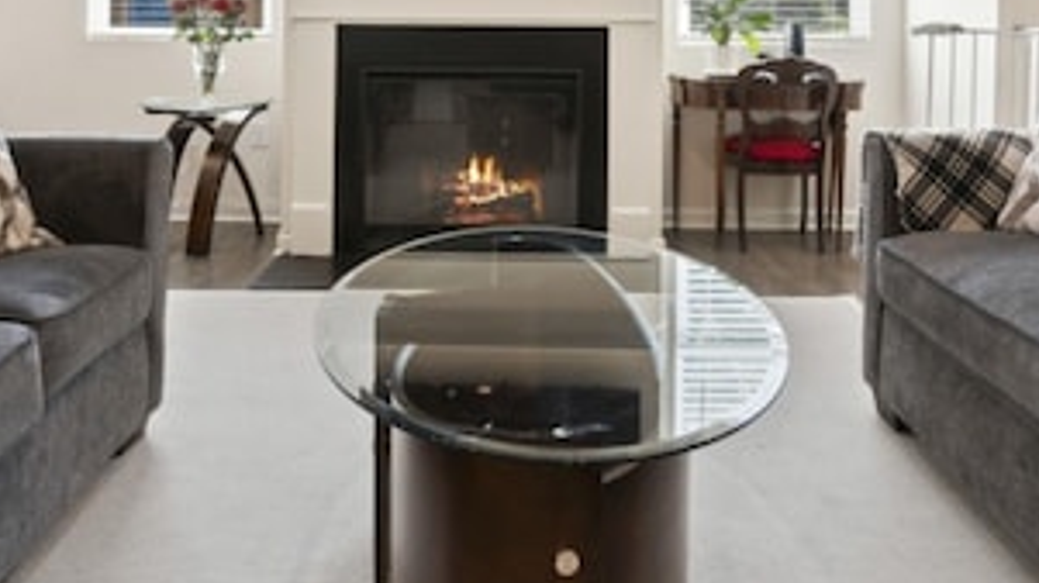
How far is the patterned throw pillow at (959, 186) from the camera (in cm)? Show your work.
Endpoints: (887, 147), (1032, 147)
True size ≈ 32.5 cm
Size in the image = 1032 − 887 = 145 px
Focal length ≈ 1190 px
Distance = focal length × true size / size in the image = 1190 × 32.5 / 145 = 266.7 cm
